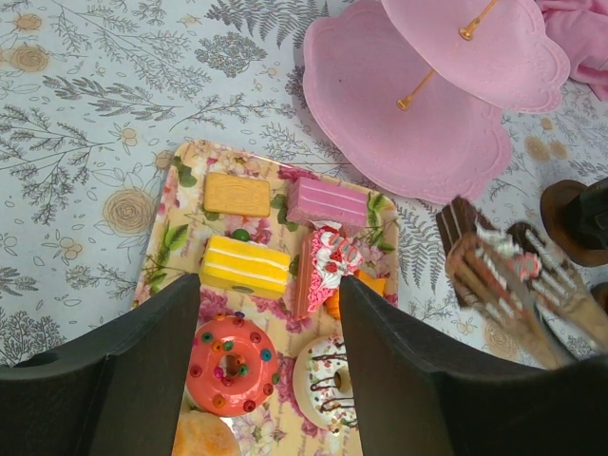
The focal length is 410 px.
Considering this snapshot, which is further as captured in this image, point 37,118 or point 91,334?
point 37,118

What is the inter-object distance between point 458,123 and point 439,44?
15.8 centimetres

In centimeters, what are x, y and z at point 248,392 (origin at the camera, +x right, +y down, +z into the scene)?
(-3.7, 11.0, 26.8)

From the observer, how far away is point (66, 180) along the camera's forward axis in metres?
0.305

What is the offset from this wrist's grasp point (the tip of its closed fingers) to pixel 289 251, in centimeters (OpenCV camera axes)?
(-0.1, 0.0, 20.2)

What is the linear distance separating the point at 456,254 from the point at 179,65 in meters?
0.299

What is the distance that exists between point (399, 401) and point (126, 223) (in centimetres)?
28.3

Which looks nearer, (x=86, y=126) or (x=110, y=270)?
(x=110, y=270)

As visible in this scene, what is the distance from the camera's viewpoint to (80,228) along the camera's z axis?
29.7 centimetres

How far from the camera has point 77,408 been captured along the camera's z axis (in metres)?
0.057

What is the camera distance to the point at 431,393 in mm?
63

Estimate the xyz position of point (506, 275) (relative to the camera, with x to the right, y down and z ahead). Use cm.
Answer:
(12.3, 2.9, 25.6)

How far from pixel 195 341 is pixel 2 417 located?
0.235 metres

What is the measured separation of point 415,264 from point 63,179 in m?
0.319

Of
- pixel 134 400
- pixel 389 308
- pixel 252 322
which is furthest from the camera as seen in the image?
pixel 252 322

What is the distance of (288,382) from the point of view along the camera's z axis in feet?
1.021

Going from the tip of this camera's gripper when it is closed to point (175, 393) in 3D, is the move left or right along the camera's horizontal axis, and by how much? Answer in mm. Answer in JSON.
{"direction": "left", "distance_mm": 24}

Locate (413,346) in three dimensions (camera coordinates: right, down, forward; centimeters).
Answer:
(2.2, 2.4, 8.4)

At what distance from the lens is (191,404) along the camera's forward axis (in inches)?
10.89

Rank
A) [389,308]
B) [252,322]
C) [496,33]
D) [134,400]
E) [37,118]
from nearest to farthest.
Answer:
[134,400] → [389,308] → [252,322] → [37,118] → [496,33]

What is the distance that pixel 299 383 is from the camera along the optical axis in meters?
0.295

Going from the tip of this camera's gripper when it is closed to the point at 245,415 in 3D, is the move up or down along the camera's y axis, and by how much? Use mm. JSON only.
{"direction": "down", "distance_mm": 116}

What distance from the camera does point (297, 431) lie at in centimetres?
30.1

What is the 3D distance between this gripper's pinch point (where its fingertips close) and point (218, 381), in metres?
0.149

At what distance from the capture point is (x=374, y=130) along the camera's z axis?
43.9cm

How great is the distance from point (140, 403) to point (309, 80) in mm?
378

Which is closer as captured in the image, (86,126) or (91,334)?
(91,334)
